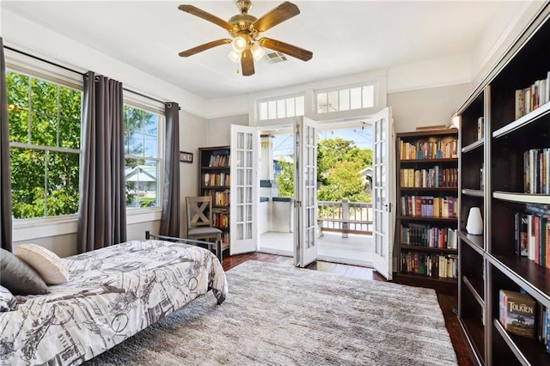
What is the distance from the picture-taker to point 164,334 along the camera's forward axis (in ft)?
6.79

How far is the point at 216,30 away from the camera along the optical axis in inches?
109

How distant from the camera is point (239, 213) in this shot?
456cm

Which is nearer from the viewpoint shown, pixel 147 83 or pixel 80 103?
pixel 80 103

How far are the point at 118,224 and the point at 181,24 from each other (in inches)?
94.2

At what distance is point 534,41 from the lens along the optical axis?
1169 mm

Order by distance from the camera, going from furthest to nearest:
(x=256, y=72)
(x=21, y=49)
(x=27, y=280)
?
(x=256, y=72), (x=21, y=49), (x=27, y=280)

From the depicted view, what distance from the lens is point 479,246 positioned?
1.74m

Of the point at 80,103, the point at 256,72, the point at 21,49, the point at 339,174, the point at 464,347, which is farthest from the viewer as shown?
the point at 339,174

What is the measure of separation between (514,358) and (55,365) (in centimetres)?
258

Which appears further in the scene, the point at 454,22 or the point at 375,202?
the point at 375,202

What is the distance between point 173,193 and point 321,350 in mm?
3161

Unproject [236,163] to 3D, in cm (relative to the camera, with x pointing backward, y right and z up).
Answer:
(-453, -66, 33)

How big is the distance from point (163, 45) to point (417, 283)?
414 centimetres

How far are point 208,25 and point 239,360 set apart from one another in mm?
2978

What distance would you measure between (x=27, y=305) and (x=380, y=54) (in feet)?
13.0

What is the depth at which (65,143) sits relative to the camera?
9.92 feet

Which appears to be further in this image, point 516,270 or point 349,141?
point 349,141

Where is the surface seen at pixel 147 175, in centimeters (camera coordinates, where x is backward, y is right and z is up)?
(-410, -199, 11)

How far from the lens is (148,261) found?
2219mm

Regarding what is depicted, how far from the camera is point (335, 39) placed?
9.61 ft

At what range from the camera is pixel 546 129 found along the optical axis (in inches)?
54.4

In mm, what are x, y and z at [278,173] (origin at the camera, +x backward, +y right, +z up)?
(-7934, 117, 299)
